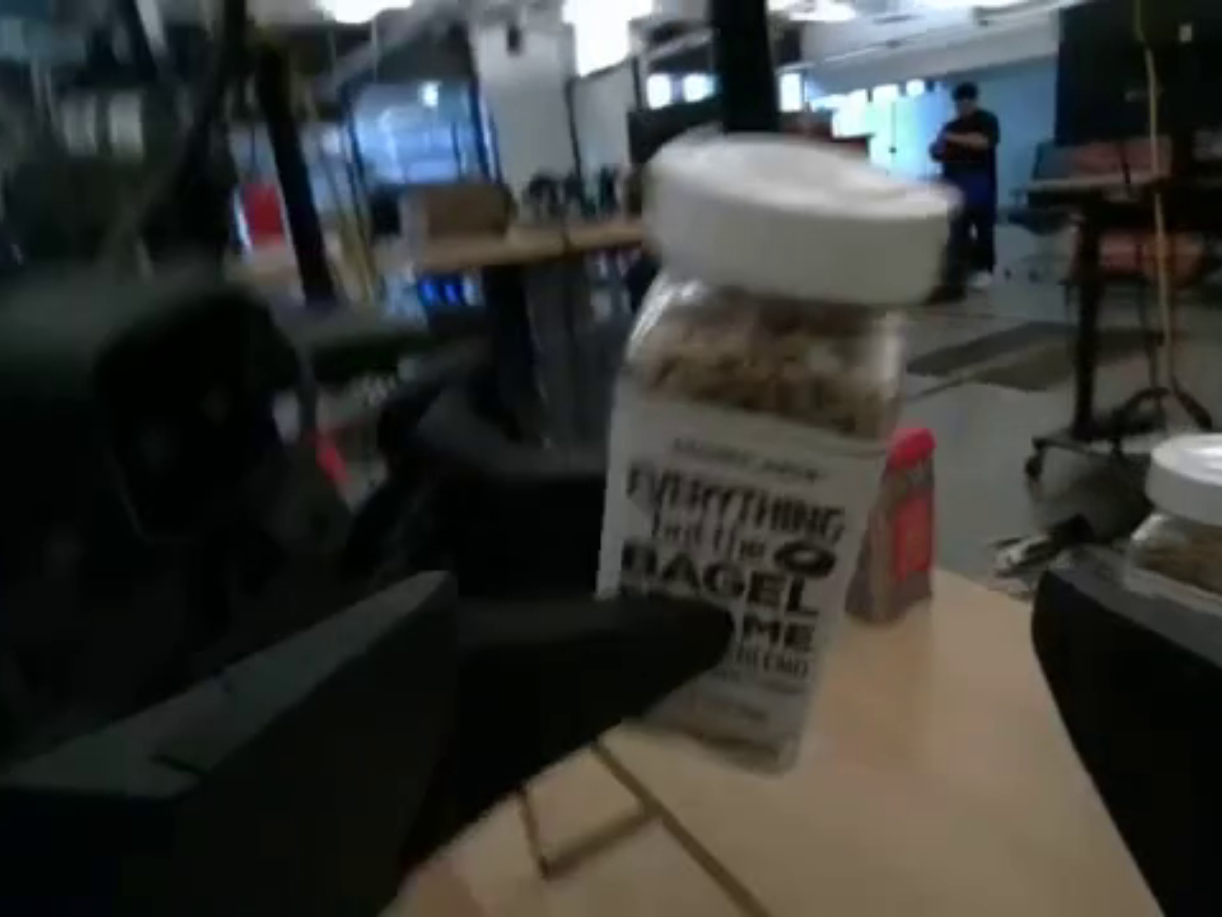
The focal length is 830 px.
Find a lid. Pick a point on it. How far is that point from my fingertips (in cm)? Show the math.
Where the fingertips would meet: at (747, 602), depth ≈ 10.9 cm
Lid: at (777, 217), depth ≈ 11.3 cm
Forward = object depth − fingertip depth = 11.3 − 10.9 = 0.4 cm
Right of the fingertips ≈ 0.5 cm
Down from the fingertips ≈ -5.2 cm
Total distance = √(forward² + right² + down²) = √(0.4² + 0.5² + (-5.2)²) = 5.2 cm
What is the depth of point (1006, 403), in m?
3.800
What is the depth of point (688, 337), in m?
0.124
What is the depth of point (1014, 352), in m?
4.611
